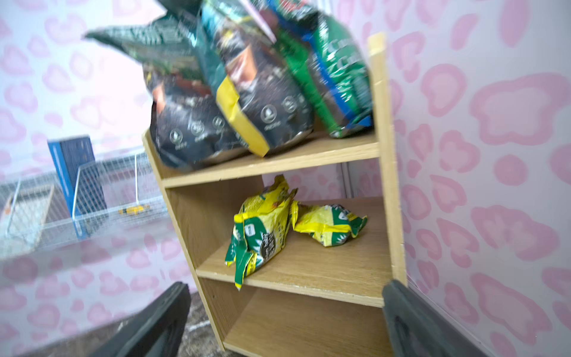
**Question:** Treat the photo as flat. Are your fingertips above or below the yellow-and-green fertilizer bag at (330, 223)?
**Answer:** below

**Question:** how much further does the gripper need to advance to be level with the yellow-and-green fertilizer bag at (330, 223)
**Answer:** 0.178 meters

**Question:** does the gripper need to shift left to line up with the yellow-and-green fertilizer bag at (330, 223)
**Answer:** nope

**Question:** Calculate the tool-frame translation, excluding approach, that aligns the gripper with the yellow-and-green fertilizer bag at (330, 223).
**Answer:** 0.068 meters to the right; 0.101 meters down

